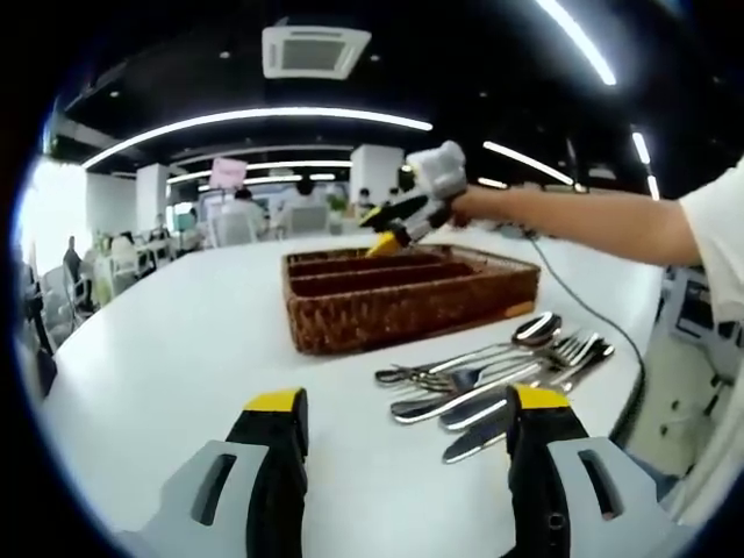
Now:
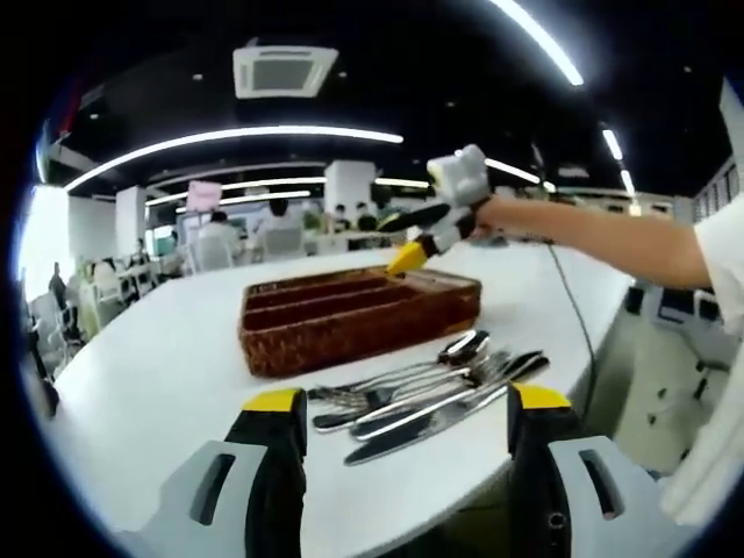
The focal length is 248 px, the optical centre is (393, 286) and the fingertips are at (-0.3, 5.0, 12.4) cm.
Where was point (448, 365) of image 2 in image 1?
[526, 348]
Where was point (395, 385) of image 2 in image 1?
[479, 366]
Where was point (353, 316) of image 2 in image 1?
[425, 288]
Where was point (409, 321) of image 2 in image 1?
[479, 298]
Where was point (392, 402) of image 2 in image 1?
[479, 386]
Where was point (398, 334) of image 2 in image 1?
[466, 312]
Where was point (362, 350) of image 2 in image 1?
[429, 328]
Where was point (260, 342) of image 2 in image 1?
[318, 311]
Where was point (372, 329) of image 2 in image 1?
[441, 304]
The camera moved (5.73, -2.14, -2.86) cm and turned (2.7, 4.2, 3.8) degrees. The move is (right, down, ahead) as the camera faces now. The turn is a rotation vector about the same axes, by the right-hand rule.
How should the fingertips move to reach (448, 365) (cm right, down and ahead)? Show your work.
Match in image 1: (526, 348)
Lens distortion: too large to triangulate
Depth by eye ≈ 24.7 cm
Right of the camera ≈ 5.8 cm
Down from the camera ≈ 8.3 cm
Offset = (right, down, depth) - fingertips = (5.8, 8.3, 24.7) - (-0.3, 5.0, 12.4) = (6.1, 3.3, 12.3) cm
Between the fingers? no
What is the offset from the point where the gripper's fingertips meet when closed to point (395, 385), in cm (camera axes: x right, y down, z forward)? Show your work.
Match in image 1: (479, 366)
Lens distortion: too large to triangulate
Depth by eye ≈ 22.0 cm
Right of the camera ≈ 0.2 cm
Down from the camera ≈ 9.3 cm
Offset = (right, down, depth) - fingertips = (0.2, 9.3, 22.0) - (-0.3, 5.0, 12.4) = (0.5, 4.3, 9.6) cm
Between the fingers? no
